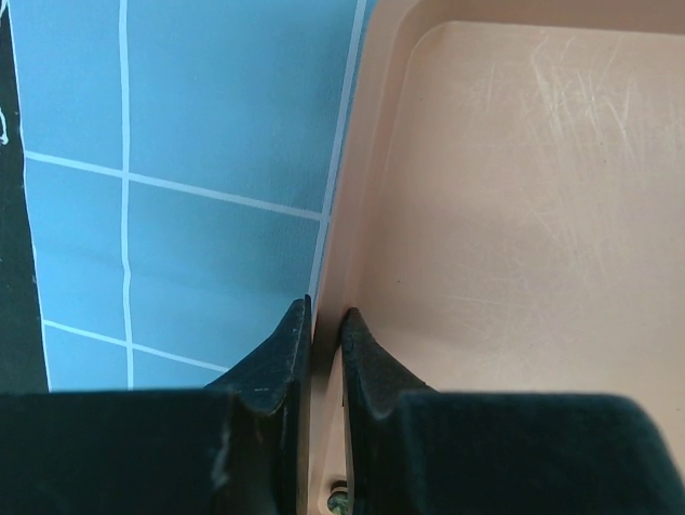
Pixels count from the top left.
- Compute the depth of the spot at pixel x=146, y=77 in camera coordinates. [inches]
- About 6.0 inches
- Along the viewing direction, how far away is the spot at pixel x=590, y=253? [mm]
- About 137 millimeters
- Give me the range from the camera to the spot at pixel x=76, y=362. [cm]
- About 20.7 centimeters
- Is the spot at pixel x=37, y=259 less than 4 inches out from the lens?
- No
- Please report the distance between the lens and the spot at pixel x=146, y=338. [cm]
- About 19.4 centimeters
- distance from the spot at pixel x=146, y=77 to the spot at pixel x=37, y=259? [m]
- About 0.102 meters
